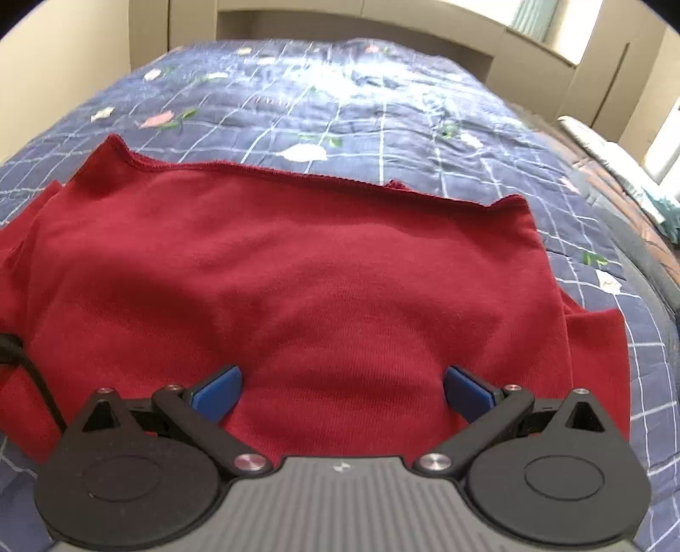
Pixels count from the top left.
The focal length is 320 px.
From the camera, how far is the spot at (x=207, y=285) (cm)? Number only. 16.1
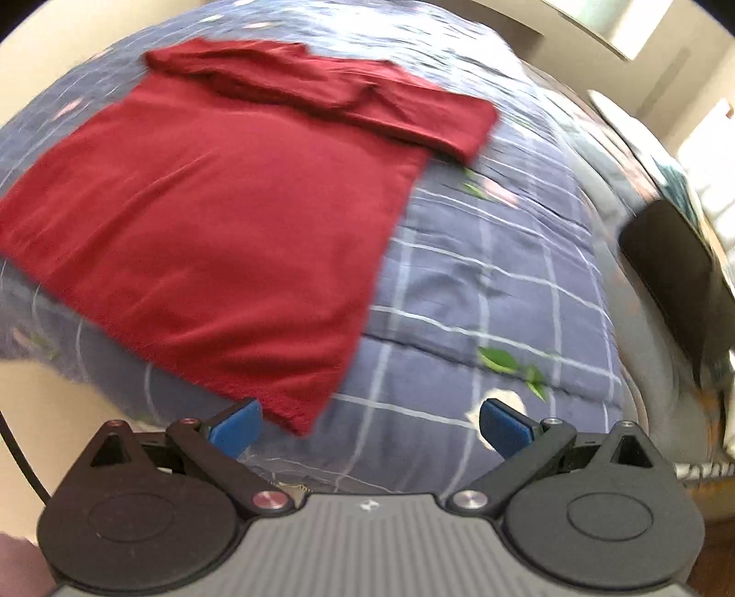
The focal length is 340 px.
From the camera, how far is the quilt at pixel (x=482, y=284) (cm)? Number only. 26.1
